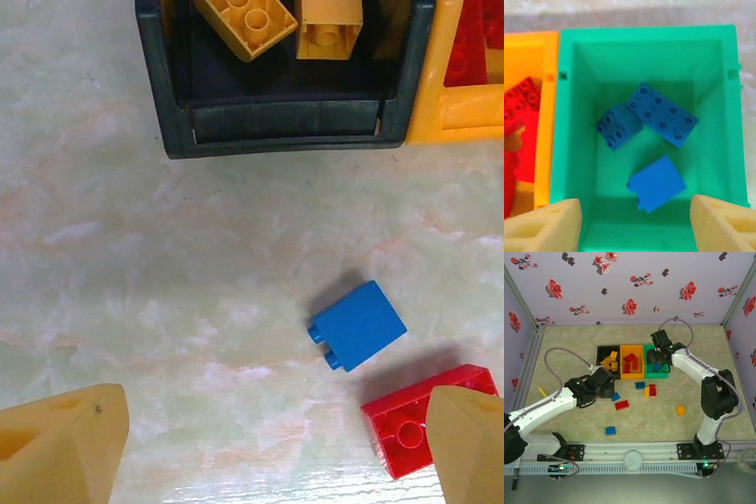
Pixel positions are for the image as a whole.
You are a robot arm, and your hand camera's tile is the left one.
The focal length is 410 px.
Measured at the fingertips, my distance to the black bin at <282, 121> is 13.9 centimeters.
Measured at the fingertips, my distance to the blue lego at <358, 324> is 12.2 centimeters.
